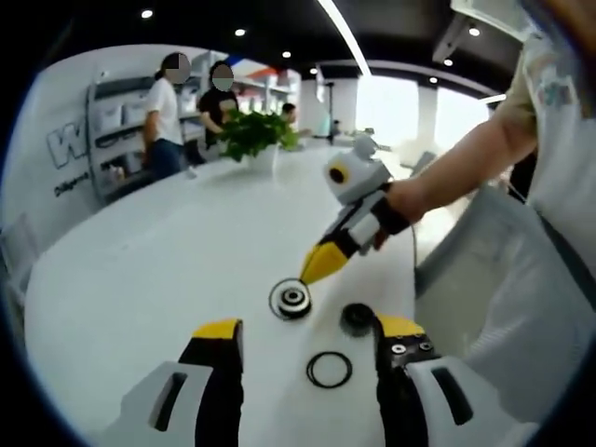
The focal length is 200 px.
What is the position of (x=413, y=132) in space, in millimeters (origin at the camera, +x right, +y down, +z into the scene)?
(2709, -2404, 3962)

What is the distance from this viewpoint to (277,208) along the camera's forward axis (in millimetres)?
515

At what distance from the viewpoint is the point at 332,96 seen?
4.333m

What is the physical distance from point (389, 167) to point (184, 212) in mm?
1030

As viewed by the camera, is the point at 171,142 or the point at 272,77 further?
the point at 272,77

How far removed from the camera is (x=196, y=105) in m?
1.828

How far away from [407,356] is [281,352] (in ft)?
0.537

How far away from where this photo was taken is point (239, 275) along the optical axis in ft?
0.966

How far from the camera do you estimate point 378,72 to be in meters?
3.614

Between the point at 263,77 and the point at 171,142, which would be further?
the point at 263,77

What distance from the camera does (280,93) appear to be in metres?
3.349

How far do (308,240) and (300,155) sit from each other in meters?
1.008

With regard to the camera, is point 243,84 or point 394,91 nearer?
point 243,84

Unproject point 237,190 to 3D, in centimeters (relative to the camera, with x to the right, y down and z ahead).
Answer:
(-23.4, -13.5, 64.8)

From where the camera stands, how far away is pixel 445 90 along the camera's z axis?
3103 millimetres

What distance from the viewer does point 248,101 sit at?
9.093 feet

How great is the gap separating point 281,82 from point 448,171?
440.4cm
